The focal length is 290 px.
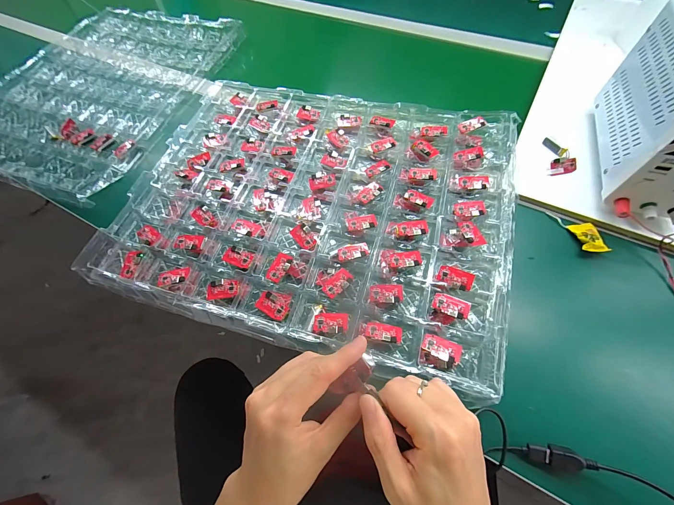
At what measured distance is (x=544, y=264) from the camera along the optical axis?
382 millimetres

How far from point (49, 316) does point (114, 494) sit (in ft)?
2.572

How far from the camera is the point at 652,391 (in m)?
0.301

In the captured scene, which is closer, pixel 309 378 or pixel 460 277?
pixel 309 378

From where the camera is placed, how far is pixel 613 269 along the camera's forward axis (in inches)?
13.34

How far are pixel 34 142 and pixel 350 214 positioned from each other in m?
0.552

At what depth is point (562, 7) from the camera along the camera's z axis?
608mm

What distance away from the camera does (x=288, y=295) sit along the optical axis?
33.5 cm

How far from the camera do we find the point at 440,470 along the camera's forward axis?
0.524 feet

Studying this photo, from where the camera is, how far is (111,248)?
0.366 m

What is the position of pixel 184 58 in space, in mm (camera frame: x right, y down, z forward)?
(-307, -392, 580)

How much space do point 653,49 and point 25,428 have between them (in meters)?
1.764

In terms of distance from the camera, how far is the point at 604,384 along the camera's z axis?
0.334 meters

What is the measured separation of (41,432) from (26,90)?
1096mm

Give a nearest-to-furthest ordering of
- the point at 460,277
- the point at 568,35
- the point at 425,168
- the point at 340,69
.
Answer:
the point at 460,277, the point at 425,168, the point at 568,35, the point at 340,69

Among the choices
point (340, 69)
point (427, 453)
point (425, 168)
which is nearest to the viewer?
point (427, 453)

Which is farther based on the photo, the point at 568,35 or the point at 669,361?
the point at 568,35

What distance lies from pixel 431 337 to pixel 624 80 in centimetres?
42.1

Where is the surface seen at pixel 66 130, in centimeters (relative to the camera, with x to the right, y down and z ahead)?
(-45.8, -20.7, 48.8)

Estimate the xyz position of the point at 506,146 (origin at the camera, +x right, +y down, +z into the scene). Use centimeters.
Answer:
(22.3, -13.9, 37.9)

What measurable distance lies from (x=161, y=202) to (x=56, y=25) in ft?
3.899

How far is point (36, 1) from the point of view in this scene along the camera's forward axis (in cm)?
94.7

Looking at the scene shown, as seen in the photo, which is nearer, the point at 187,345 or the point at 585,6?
the point at 585,6
